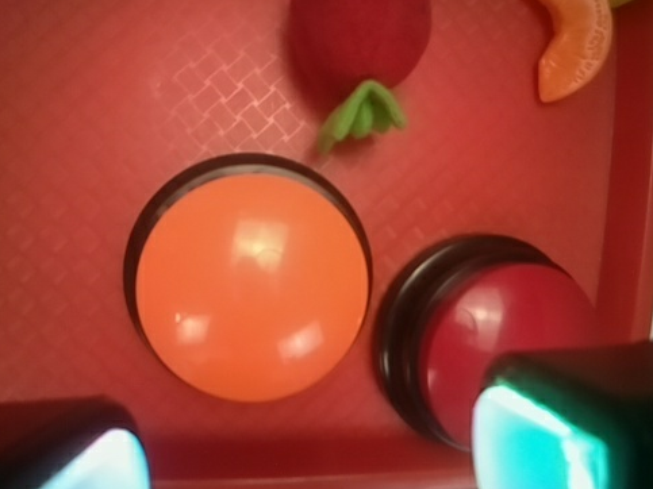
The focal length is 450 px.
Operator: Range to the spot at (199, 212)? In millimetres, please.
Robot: 131mm.
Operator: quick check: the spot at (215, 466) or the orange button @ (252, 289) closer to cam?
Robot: The orange button @ (252, 289).
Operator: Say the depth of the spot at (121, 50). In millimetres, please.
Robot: 154mm.
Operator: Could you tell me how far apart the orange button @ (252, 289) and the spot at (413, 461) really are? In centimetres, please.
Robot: 10.3cm.
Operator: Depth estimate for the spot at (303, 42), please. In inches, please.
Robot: 5.6in.
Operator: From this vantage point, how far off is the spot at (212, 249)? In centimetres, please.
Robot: 13.1cm.
